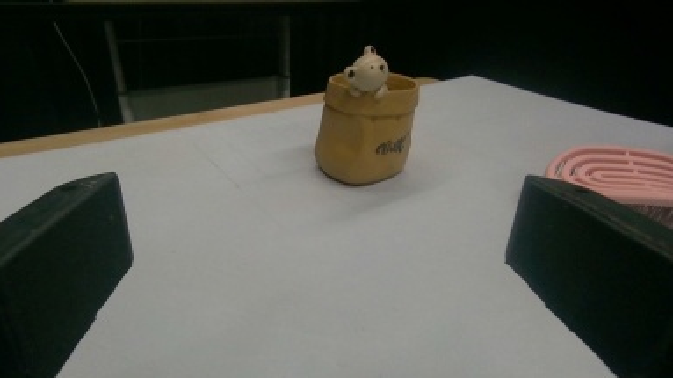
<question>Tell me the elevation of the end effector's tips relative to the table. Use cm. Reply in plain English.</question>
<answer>I'd estimate 10.1 cm.</answer>
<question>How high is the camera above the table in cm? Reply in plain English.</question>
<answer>It's 15.5 cm up.</answer>
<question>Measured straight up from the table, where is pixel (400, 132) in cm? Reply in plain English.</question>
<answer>It's 4.4 cm up.</answer>
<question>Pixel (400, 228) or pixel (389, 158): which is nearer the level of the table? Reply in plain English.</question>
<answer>Pixel (400, 228) is lower.</answer>
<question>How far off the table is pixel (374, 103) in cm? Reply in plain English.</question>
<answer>Its height is 6.9 cm.</answer>
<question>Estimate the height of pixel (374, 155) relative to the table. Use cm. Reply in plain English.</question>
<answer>It's 2.7 cm up.</answer>
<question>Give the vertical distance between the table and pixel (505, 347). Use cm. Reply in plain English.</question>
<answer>Its height is 0.0 cm.</answer>
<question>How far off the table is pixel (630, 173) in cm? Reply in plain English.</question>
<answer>It's 3.6 cm up.</answer>
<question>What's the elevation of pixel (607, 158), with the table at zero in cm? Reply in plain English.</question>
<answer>Its height is 3.9 cm.</answer>
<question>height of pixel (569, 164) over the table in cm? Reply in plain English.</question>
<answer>It's 3.4 cm up.</answer>
